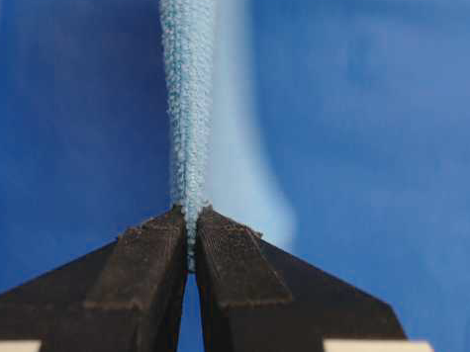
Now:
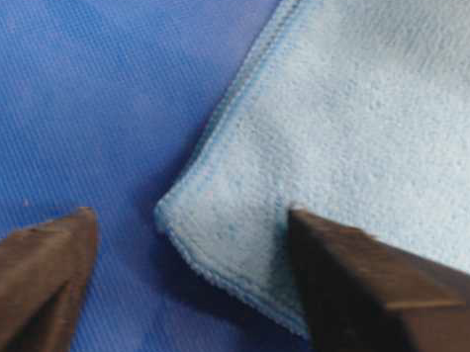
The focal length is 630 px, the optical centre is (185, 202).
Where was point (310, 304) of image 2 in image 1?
on the gripper
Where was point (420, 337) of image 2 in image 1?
on the gripper
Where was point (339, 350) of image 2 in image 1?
on the gripper
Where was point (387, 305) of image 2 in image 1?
on the gripper
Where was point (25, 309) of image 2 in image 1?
on the gripper
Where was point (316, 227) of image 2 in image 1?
on the gripper
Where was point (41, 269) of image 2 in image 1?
on the gripper
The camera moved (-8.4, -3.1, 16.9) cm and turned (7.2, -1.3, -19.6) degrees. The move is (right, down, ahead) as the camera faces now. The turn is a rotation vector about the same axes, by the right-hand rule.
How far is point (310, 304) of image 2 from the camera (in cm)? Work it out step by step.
Match in image 1: it moves with the camera, so can't triangulate
Depth ≈ 14.5 cm
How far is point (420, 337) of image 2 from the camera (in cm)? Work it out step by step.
Match in image 1: it moves with the camera, so can't triangulate
Depth ≈ 8.9 cm
